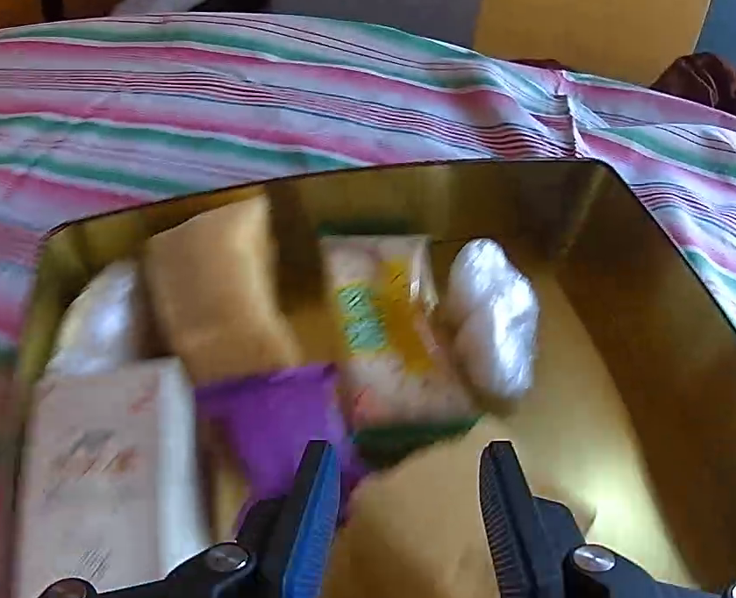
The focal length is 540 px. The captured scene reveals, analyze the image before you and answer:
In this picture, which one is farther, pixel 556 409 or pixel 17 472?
pixel 556 409

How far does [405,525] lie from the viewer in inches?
5.80

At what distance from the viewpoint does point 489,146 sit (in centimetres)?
34.1

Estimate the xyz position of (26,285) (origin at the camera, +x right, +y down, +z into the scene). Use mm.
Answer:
(-185, -8, 249)

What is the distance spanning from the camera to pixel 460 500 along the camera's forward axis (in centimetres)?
15.6

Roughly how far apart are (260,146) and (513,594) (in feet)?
0.99

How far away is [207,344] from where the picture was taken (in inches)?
7.01

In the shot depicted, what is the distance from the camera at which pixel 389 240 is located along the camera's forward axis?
0.808 feet

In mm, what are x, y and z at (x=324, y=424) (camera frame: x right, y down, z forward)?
(-15, 42, 176)

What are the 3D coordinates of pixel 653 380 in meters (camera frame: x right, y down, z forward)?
(0.138, 0.039, 0.233)

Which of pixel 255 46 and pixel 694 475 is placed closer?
pixel 694 475

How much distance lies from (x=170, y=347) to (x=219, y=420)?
31 millimetres

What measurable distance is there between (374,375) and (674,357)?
14.4 centimetres

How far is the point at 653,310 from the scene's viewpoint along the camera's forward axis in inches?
9.28

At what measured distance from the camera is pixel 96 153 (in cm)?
31.9

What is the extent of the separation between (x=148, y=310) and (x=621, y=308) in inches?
8.80

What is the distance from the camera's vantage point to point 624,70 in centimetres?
79.8

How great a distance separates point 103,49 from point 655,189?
47.7cm

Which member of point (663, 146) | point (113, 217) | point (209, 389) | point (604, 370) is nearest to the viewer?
point (209, 389)

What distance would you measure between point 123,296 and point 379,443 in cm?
11.6

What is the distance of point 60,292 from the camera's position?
0.673 feet

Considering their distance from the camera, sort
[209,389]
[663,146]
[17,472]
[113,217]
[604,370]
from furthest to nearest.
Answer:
[663,146] > [604,370] > [113,217] > [209,389] > [17,472]

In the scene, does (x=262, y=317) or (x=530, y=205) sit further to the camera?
(x=530, y=205)
